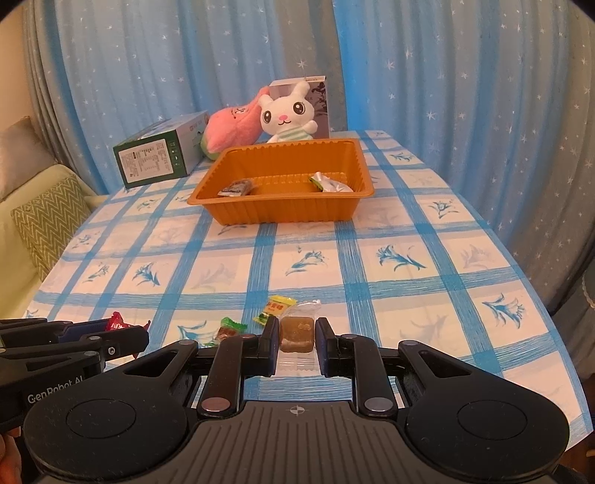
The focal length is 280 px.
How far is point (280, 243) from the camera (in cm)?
39.1
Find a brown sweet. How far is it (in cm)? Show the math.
Pixel: (296, 335)
Opposite edges: (296, 316), (296, 352)
Apparent size = 352 - 316 = 36 px
Physical size ≈ 1.7 cm
Distance = focal length * physical size / apparent size = 280 * 1.7 / 36 = 13.2 cm
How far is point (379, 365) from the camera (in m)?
0.075
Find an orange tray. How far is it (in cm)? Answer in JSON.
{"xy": [279, 170], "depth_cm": 54.0}
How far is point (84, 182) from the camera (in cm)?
117.4
